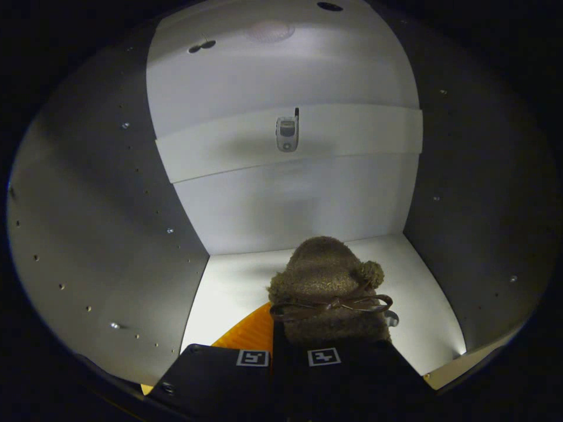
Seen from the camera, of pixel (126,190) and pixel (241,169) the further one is pixel (241,169).
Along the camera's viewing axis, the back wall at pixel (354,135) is 190 millimeters out.
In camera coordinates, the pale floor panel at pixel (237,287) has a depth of 239 millimeters.
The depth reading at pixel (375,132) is 185 millimeters.
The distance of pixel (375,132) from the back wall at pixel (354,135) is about 26 millimeters.
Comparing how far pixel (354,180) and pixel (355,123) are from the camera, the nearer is pixel (355,123).
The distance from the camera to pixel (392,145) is 192 millimeters.
